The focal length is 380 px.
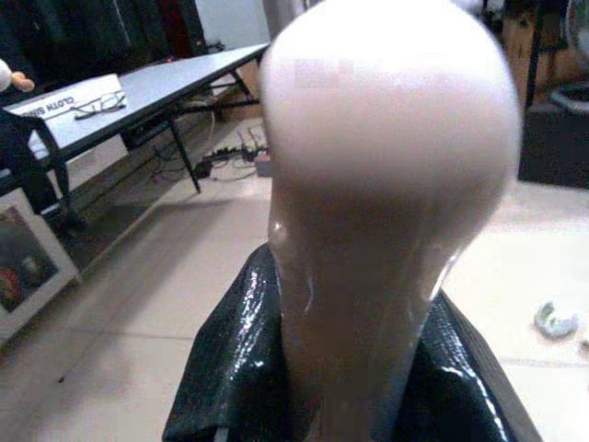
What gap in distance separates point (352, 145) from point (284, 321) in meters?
0.028

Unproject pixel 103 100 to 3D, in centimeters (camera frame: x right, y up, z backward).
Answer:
(-51.9, 32.0, -101.1)

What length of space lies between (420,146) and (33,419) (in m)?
1.220

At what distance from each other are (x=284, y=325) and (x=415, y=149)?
0.032m

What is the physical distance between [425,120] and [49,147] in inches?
29.98

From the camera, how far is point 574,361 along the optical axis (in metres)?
0.799

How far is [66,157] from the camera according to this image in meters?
0.701

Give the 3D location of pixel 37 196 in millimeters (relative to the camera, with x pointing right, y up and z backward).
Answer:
(-407, 37, -590)

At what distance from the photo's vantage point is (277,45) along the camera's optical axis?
0.065m

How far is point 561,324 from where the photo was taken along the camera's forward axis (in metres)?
0.837

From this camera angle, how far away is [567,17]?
1061 millimetres

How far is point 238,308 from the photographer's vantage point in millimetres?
65

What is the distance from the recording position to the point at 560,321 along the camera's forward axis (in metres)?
0.836

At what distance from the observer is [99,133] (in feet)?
2.498
